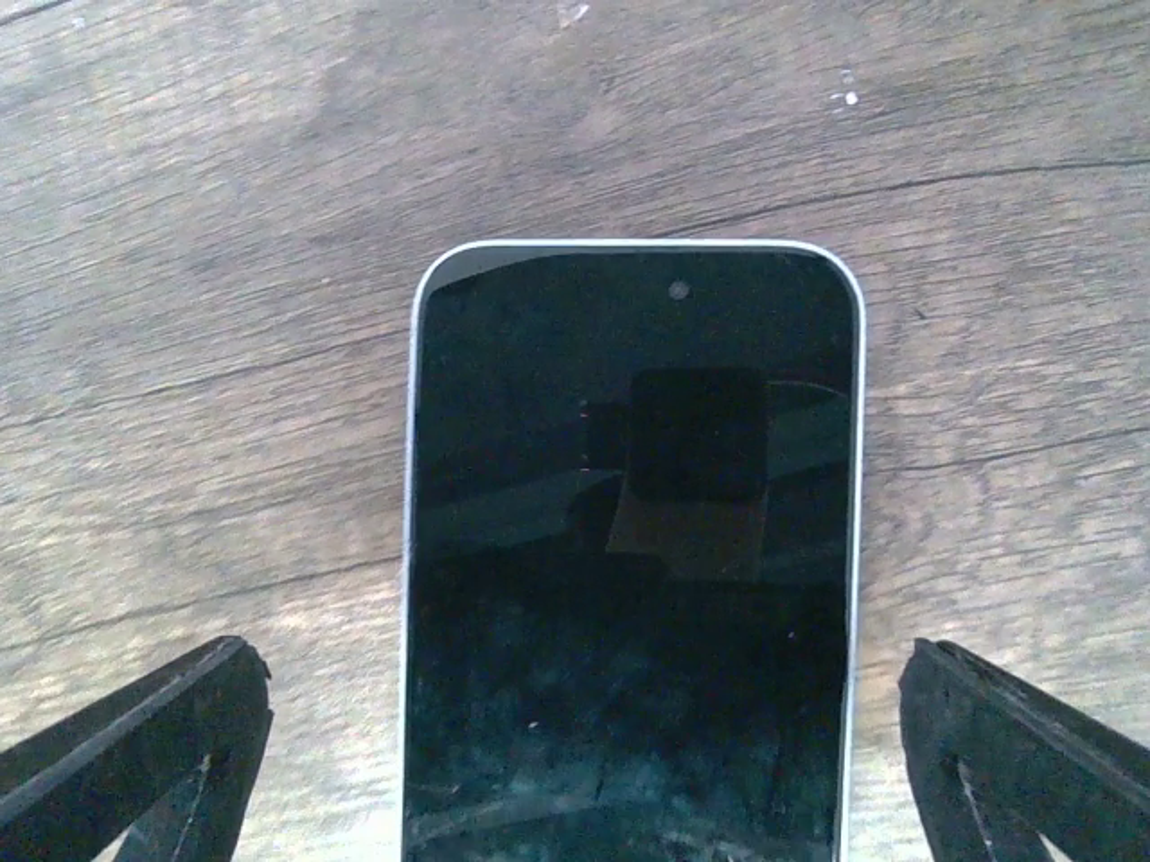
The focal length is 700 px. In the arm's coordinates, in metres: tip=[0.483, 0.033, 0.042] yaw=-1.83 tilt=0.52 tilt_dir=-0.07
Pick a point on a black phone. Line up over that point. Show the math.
Black phone: pixel (636, 413)
Going straight down, the gripper lands at: (594, 653)
Offset right in the picture ≈ 0.007 m
Offset up in the picture ≈ 0.038 m
Picture right, in the arm's axes = (cos(yaw), sin(yaw)) = (cos(-1.83), sin(-1.83)) = (-0.256, -0.967)
Picture up, in the arm's axes = (-sin(yaw), cos(yaw)) = (0.967, -0.256)
Move = offset right · picture right + offset up · picture up = 0.007 · (-0.256, -0.967) + 0.038 · (0.967, -0.256) = (0.035, -0.016) m
New position = tip + move = (0.483, 0.033) + (0.035, -0.016) = (0.518, 0.017) m
Length of the move = √(0.035² + (-0.016)²) = 0.038 m
Lined up before moving (within 0.02 m)? 0.038 ≥ 0.02, so no
